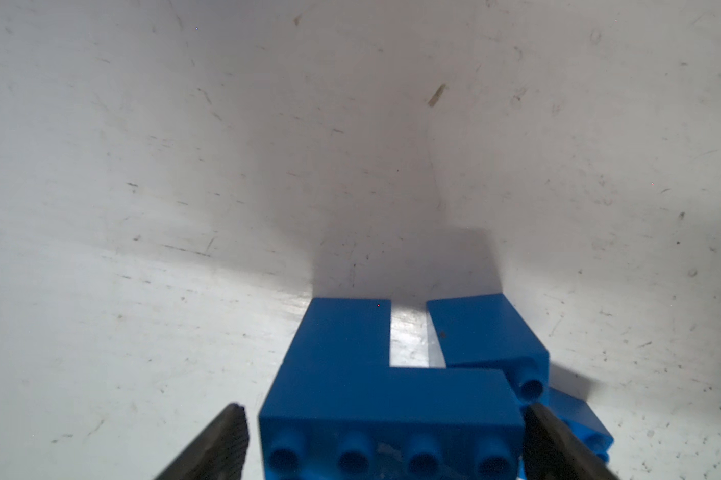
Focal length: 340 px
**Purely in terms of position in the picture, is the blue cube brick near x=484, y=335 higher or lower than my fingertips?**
higher

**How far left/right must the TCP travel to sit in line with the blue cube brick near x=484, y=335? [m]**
0.033 meters right

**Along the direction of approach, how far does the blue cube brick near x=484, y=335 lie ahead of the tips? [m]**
0.023 meters

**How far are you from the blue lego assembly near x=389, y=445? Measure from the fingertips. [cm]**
1.6 centimeters

